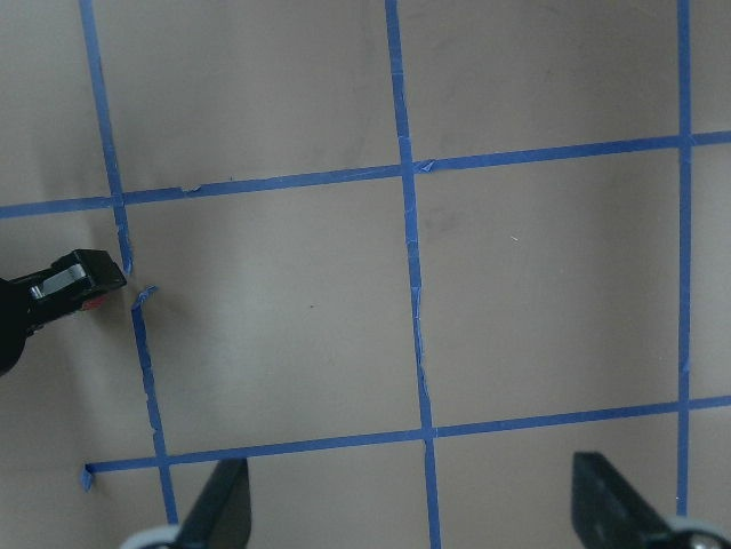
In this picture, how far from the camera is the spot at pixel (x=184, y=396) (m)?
0.475
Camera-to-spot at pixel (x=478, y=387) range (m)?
0.480
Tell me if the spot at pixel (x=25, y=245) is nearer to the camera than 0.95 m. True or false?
True
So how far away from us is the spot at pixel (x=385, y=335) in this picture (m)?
0.469
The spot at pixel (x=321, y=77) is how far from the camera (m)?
0.431
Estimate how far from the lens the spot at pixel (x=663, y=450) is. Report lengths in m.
0.494
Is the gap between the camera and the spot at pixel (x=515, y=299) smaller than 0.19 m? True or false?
False
